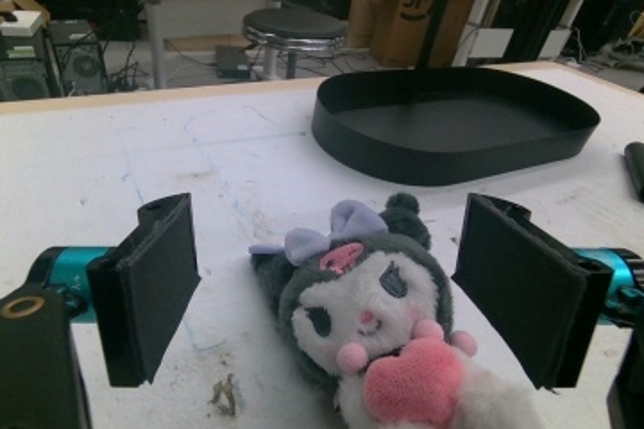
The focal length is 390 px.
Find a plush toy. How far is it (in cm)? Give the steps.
Pixel: (355, 283)
Opposite edges: (317, 382), (451, 304)
Apparent span = √((451 − 317)² + (382 − 304)²) = 155 px
Actual span ≈ 5.8 cm
Depth = focal length × actual span / apparent span = 390 × 5.8 / 155 = 14.6 cm
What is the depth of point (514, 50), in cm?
138.2
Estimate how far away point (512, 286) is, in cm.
8.5
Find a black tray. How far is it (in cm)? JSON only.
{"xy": [433, 127], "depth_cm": 37.6}
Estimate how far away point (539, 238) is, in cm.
7.9
